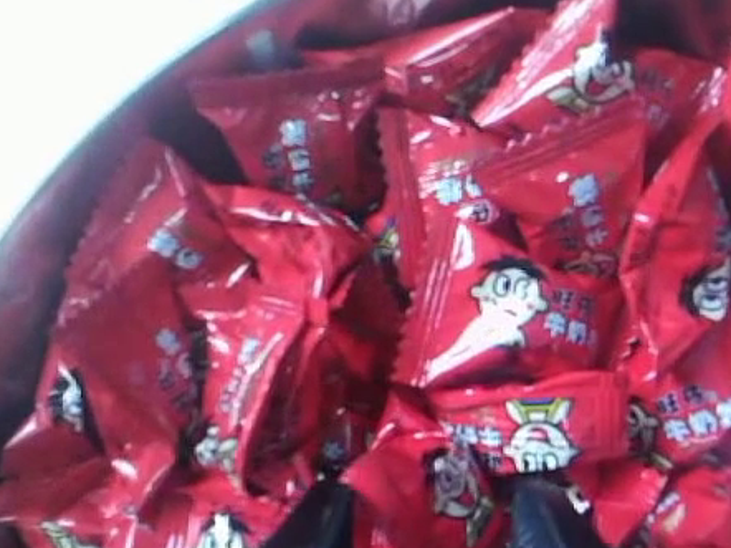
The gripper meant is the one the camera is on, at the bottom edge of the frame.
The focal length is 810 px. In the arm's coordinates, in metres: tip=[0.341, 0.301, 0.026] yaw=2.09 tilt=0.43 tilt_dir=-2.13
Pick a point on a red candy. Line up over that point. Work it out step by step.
Red candy: at (295, 126)
Where the gripper would land: (443, 527)
Offset right in the image ≈ -0.028 m
Offset up in the image ≈ 0.066 m
Image right, in the arm's axes = (cos(yaw), sin(yaw)) = (cos(2.09), sin(2.09)) = (-0.496, 0.868)
Image up, in the arm's axes = (-sin(yaw), cos(yaw)) = (-0.868, -0.496)
Move = offset right × image right + offset up × image up = -0.028 × (-0.496, 0.868) + 0.066 × (-0.868, -0.496) = (-0.043, -0.057) m
New position = tip + move = (0.341, 0.301) + (-0.043, -0.057) = (0.298, 0.244) m
Length of the move = √((-0.043)² + (-0.057)²) = 0.071 m
Lined up before the move (within 0.02 m)? 0.071 ≥ 0.02, so no
